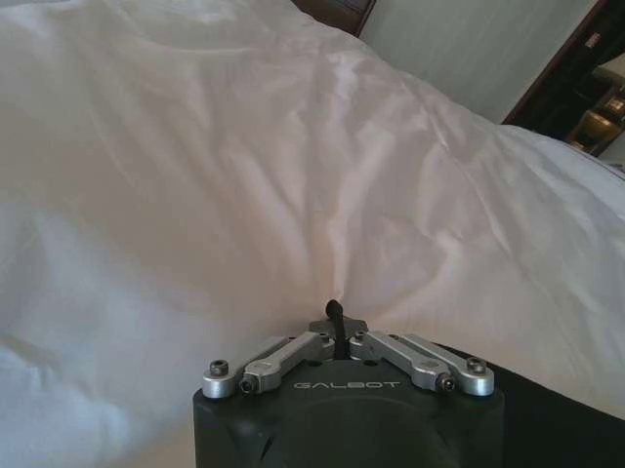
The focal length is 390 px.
Does the spot at x=462, y=257 appear deeper in the image than the spot at x=109, y=74? yes
Depth reading at the spot at x=572, y=52? 2991 mm
Estimate depth: the spot at x=246, y=265. 208 mm
What depth would a depth sensor at the camera report for the spot at x=482, y=127? 1068 mm
How far does the camera sit from the spot at x=520, y=146? 1112 mm
How far away from the viewer does the spot at x=191, y=199 sit? 220 mm
